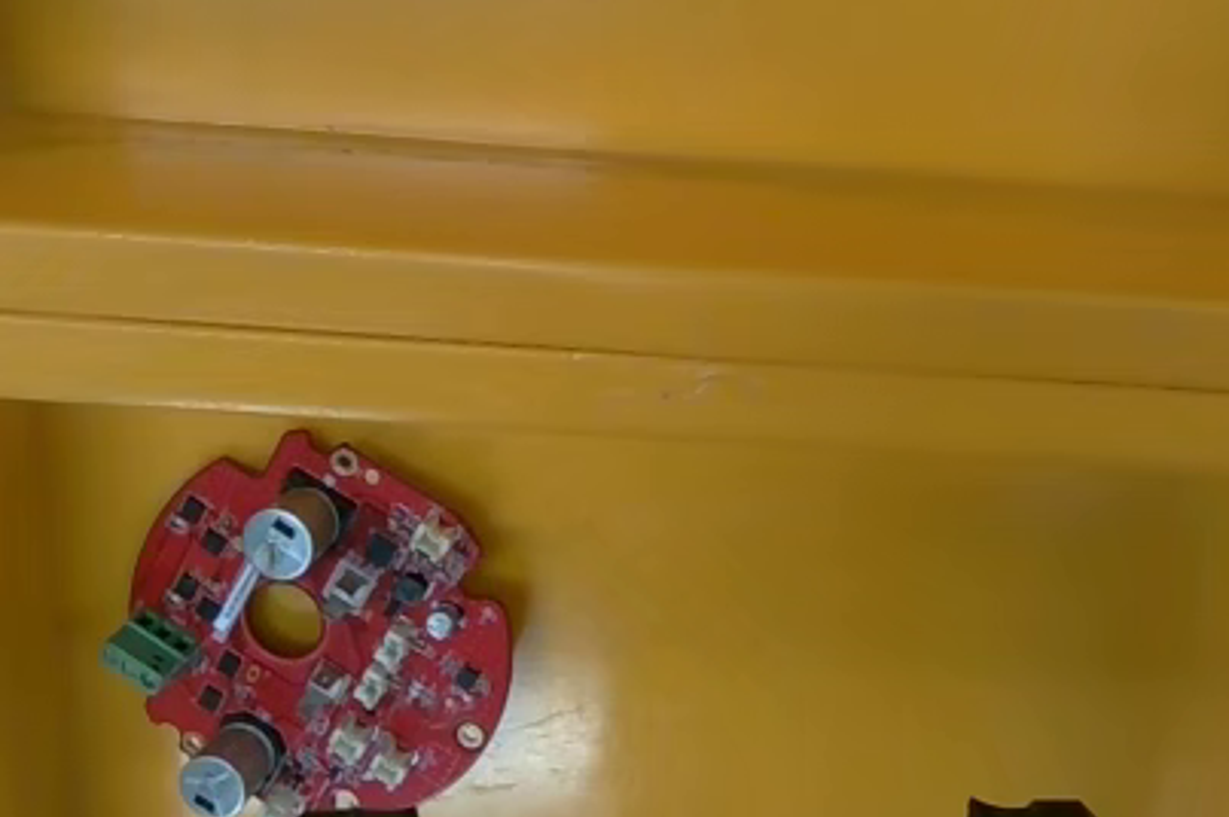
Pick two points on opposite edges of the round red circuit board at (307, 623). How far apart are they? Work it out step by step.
Real span ≈ 9.0 cm
Opposite edges: (163, 516), (479, 751)
Span in pixels = √((479 - 163)² + (751 - 516)²) = 394 px
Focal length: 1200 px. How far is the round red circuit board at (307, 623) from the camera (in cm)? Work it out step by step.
Depth = focal length · real span / span in pixels = 1200 · 9.0 / 394 = 27.4 cm
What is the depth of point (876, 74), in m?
0.245
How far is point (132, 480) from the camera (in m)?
0.271
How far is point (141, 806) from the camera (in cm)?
29.7
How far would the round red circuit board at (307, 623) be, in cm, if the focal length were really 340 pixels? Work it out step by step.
Depth = focal length · real span / span in pixels = 340 · 9.0 / 394 = 7.8 cm
